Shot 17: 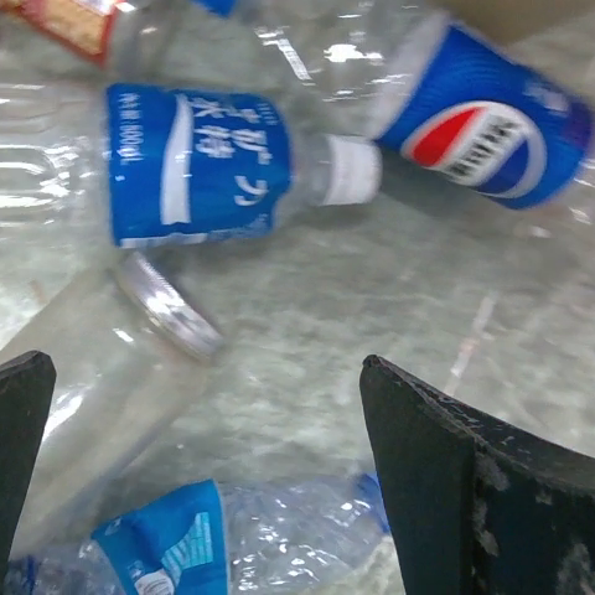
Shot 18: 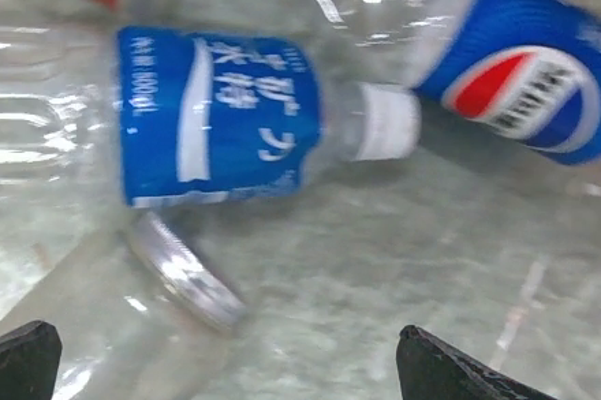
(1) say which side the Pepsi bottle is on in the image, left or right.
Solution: right
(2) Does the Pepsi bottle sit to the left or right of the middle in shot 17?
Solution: right
